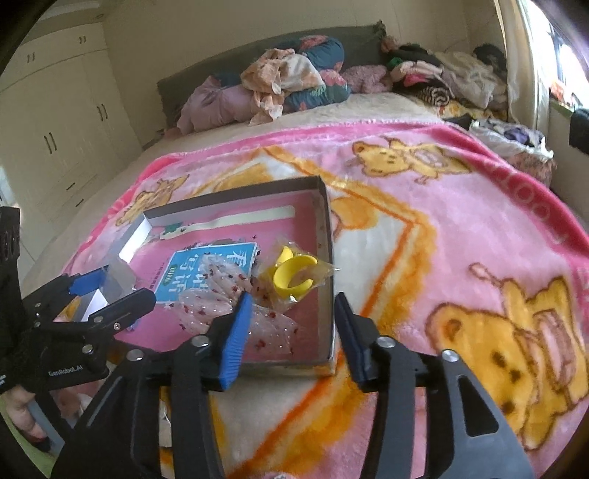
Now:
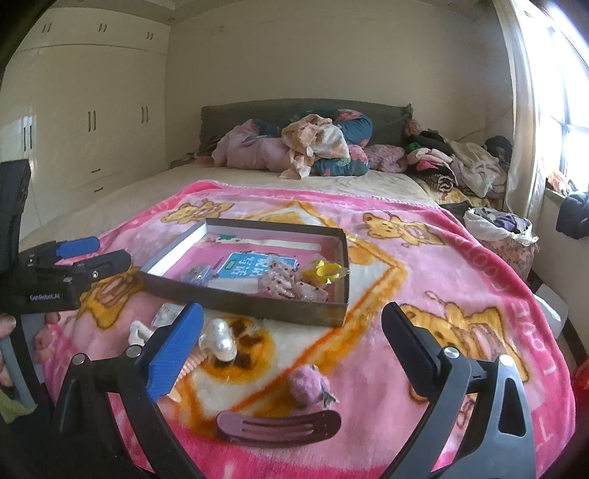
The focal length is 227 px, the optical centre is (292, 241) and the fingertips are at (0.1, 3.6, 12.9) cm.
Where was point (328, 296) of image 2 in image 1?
[295, 326]
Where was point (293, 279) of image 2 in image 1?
[239, 295]
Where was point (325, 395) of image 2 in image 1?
out of view
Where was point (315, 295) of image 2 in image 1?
[271, 327]
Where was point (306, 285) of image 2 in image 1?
[258, 306]
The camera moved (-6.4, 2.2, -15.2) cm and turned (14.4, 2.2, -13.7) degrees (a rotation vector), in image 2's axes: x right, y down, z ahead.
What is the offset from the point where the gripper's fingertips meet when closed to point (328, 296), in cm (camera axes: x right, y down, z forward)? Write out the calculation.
In image 1: (295, 326)
Lens distortion: small
Without the rotation = (295, 326) rotated by (-14.4, -2.2, 13.7) degrees = (256, 396)
Parallax in y = 396 - 296 = 100 px
Pixels from centre = 396 - 241 = 155 px
Depth = (focal length * move down - pixels from centre * move ahead) / parallax = (227 * 2.2 - 155 * (-15.2)) / 100 = (499.4 - (-2356)) / 100 = 2855.4 / 100 = 28.6 cm
Right of the camera ≈ 4.6 cm
Down from the camera ≈ 7.1 cm
Offset = (right, down, depth) - fingertips = (4.6, 7.1, 28.6) - (0.1, 3.6, 12.9) = (4.5, 3.5, 15.7) cm
If I closed now, would that point be between the fingertips? no
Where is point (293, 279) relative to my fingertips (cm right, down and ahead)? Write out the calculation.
In image 1: (239, 295)
Lens distortion: small
Without the rotation = (239, 295) rotated by (-14.4, -2.2, 13.7) degrees = (205, 344)
Parallax in x = 205 - 293 = -88 px
Pixels from centre = 205 - 292 = -87 px
Depth = (focal length * move right - pixels from centre * move ahead) / parallax = (227 * (-6.4) - (-87) * (-15.2)) / (-88) = (-1452.8 - 1322.4) / (-88) = -2775.2 / (-88) = 31.5 cm
Right of the camera = (x - centre x) * depth / focal length = (293 - 292) * 31.5 / 227 = 0.1 cm
Down from the camera = (y - centre y) * depth / focal length = (279 - 241) * 31.5 / 227 = 5.3 cm
Offset = (right, down, depth) - fingertips = (0.1, 5.3, 31.5) - (0.1, 3.6, 12.9) = (0.0, 1.7, 18.6) cm
If I closed now, would that point be between the fingertips? no
